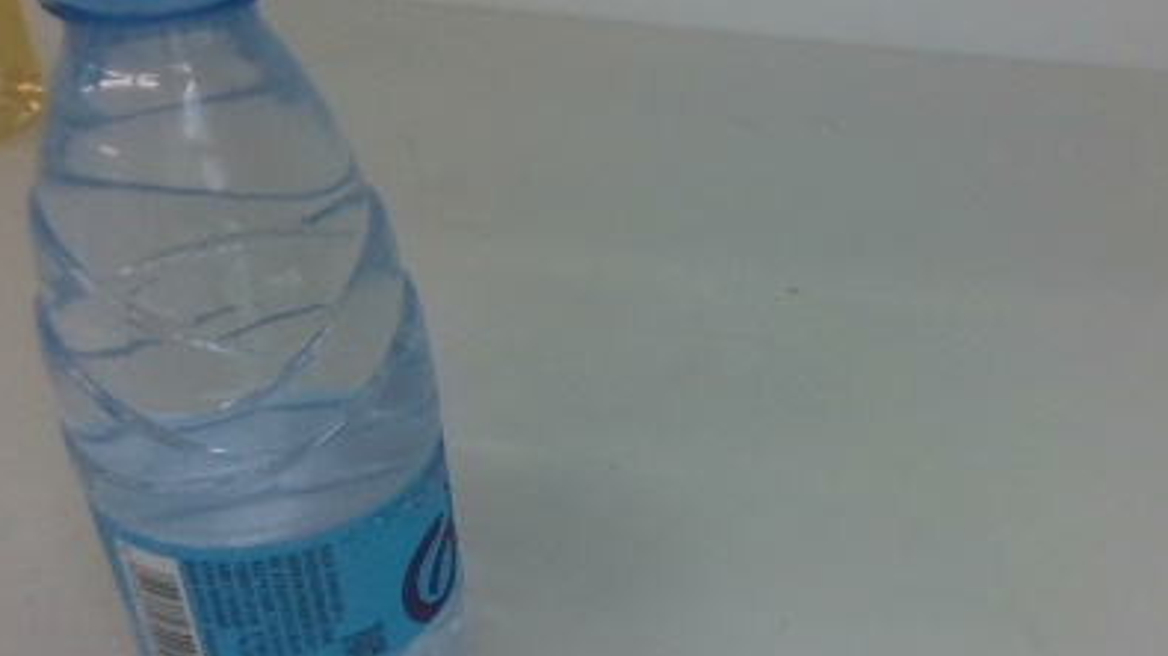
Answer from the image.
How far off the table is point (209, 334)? 105 mm
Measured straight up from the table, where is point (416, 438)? 70 mm
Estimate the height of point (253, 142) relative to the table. 134 mm
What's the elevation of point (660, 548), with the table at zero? 0 mm
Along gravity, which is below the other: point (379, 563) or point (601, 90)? Point (601, 90)
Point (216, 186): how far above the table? 129 mm
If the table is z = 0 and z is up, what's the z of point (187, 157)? 133 mm
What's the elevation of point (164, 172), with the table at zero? 132 mm
